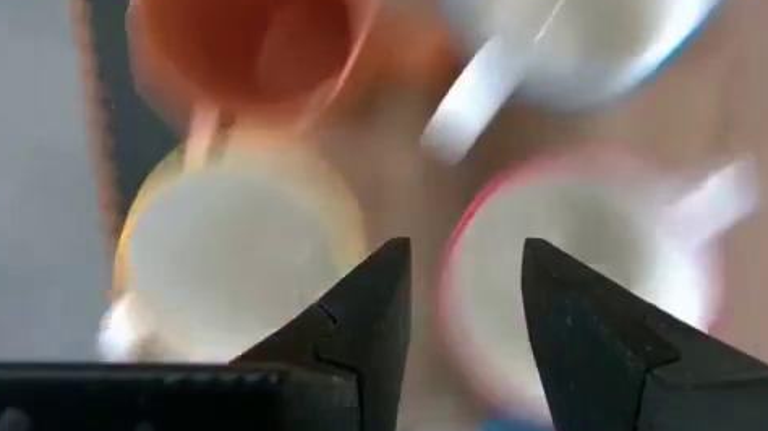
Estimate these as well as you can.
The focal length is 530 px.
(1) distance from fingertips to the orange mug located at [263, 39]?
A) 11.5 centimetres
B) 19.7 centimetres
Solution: B
